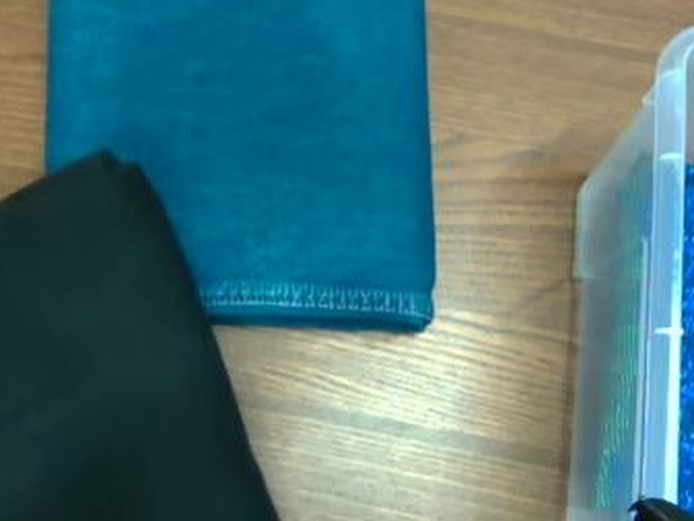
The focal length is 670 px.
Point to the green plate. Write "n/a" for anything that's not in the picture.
n/a
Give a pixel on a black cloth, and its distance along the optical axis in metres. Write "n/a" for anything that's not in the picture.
(83, 398), 0.321 meters
